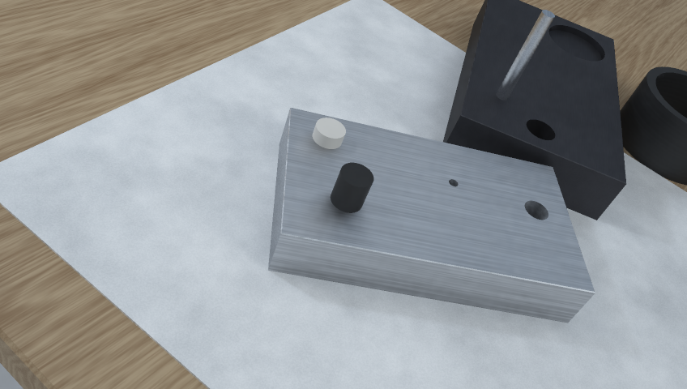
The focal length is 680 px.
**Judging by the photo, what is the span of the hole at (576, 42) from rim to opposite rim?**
51 mm

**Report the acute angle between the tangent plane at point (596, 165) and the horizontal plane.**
1 degree

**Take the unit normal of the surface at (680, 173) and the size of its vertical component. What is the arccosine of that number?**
90 degrees

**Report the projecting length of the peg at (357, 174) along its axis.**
20 mm

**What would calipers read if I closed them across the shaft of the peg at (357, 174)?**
18 mm

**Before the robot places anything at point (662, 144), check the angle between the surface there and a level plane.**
90 degrees

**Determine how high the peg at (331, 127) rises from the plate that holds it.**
8 mm

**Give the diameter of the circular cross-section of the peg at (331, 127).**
18 mm

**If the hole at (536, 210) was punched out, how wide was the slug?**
16 mm

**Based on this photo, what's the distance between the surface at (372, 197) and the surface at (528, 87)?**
188 mm

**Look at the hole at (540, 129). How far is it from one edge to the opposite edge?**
21 mm

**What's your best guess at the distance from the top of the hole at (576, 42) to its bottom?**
5 mm

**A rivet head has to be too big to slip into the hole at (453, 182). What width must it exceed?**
6 mm

